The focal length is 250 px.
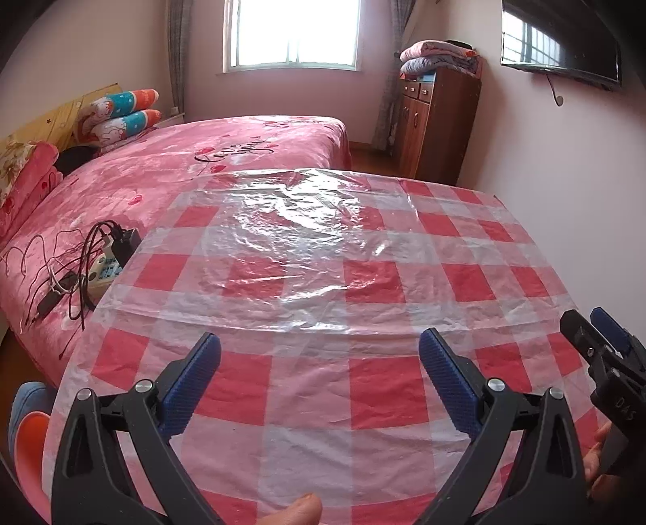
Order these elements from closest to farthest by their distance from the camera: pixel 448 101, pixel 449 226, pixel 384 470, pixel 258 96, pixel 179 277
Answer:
1. pixel 384 470
2. pixel 179 277
3. pixel 449 226
4. pixel 448 101
5. pixel 258 96

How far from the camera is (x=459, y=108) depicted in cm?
109.6

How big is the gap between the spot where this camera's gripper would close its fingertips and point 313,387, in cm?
5.8

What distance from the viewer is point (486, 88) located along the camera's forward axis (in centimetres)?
90.4

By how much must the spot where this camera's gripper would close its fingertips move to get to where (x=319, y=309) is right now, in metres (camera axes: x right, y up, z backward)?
(0.000, -0.004, -0.077)

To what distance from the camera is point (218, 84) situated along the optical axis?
79.27 inches

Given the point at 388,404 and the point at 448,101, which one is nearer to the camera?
the point at 388,404

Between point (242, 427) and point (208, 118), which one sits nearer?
point (242, 427)

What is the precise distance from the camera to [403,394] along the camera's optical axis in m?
0.152

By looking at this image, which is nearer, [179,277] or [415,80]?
[179,277]

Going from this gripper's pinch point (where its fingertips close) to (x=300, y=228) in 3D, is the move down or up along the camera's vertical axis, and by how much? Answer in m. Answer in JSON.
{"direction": "up", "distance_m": 0.077}

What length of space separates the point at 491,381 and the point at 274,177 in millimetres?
409

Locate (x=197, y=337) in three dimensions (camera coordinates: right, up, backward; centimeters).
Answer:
(-10.0, -6.1, -18.0)

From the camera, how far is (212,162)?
713 millimetres

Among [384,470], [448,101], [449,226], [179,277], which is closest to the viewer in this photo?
[384,470]

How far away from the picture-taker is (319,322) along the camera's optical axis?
0.651 feet

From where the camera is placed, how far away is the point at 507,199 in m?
0.885

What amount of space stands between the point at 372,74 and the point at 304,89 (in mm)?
702

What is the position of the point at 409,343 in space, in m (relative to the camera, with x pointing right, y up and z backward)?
(0.073, -0.065, -0.184)

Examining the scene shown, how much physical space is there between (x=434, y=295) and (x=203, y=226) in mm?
284

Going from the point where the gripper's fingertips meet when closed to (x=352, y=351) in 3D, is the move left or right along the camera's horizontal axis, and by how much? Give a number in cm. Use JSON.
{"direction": "right", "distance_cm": 2.6}

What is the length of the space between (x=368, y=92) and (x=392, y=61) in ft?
1.420

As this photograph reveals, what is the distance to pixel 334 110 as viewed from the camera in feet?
7.138

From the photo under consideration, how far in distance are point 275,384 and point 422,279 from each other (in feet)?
0.565

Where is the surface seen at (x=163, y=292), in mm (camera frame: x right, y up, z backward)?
(-156, -29, -211)

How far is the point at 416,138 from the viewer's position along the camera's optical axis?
1455 millimetres

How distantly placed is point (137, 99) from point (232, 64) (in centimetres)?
126.6
